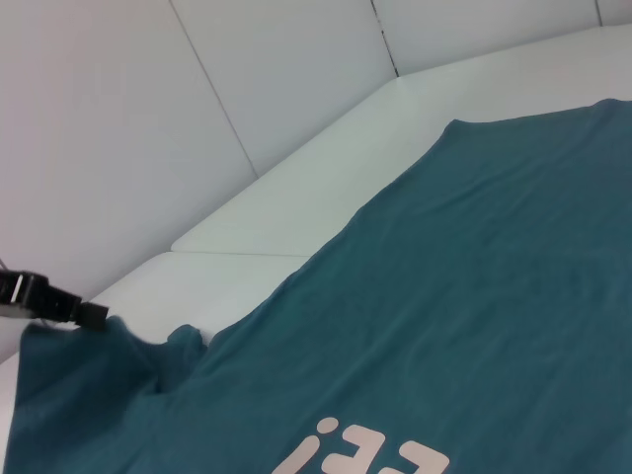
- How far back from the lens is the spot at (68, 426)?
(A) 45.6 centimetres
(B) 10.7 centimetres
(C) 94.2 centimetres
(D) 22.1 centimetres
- (A) 45.6 centimetres
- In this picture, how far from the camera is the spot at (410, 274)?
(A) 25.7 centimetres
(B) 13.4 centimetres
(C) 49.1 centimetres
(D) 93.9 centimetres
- (C) 49.1 centimetres
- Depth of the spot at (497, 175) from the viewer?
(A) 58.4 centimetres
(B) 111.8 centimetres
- (A) 58.4 centimetres
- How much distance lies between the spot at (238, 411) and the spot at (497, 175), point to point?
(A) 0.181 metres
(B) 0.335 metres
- (B) 0.335 metres
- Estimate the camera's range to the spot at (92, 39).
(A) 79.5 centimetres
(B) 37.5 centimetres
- (A) 79.5 centimetres
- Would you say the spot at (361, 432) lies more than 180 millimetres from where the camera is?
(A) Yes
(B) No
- (A) Yes
